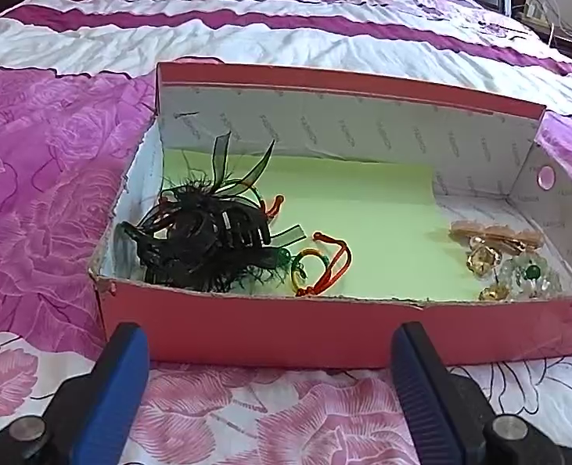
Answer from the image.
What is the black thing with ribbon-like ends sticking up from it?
A bundle of black hair accessories
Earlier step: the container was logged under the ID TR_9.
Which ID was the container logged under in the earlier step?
TR_9
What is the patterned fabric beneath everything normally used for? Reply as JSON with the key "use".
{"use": "covering a bed"}
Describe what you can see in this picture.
An open red box with a green sheet inside sits on a floral bedspread, holding a dark bundle on the left, a red and green loop near the middle and shiny trinkets on the right, with two gripper fingers at the bottom edge.
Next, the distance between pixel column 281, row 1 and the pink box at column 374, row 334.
roughly 41.9 inches
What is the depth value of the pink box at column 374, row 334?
Roughly 7.5 inches from the viewpoint.
